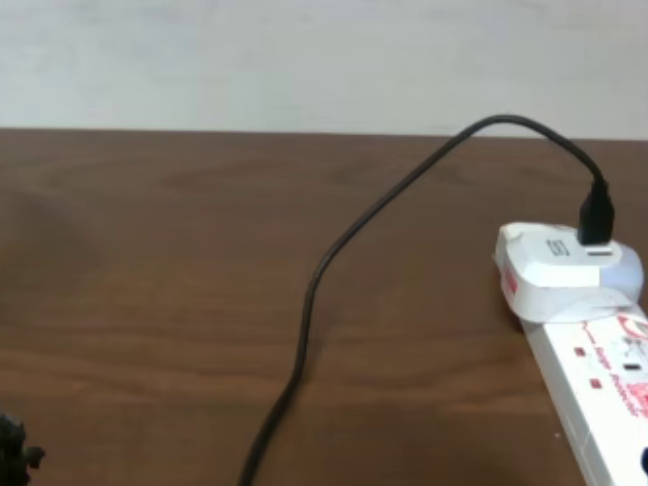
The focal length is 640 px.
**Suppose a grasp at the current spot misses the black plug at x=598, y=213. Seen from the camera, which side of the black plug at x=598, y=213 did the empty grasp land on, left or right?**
Left.

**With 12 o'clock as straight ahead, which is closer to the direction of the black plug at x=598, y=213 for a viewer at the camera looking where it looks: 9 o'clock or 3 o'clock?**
3 o'clock.

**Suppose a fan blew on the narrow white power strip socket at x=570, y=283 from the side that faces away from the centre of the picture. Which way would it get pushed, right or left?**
Left.

